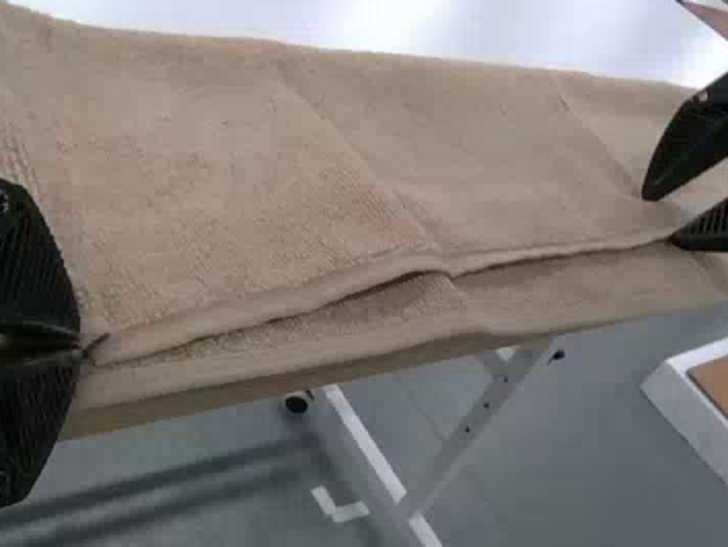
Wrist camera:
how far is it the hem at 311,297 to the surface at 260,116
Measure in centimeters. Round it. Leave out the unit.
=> 9
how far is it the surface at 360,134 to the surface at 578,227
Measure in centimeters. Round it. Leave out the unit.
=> 11
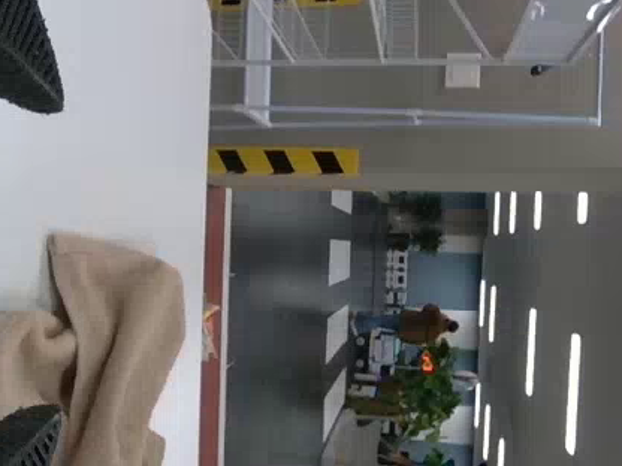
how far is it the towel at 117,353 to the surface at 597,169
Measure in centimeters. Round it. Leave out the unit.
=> 202
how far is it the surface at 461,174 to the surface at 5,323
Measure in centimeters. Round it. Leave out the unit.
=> 201
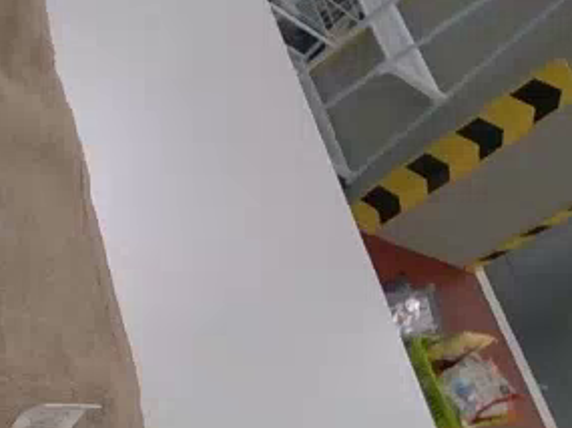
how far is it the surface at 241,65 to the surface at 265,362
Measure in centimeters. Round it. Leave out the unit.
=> 28
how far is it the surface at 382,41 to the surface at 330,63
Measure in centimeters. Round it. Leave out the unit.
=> 55
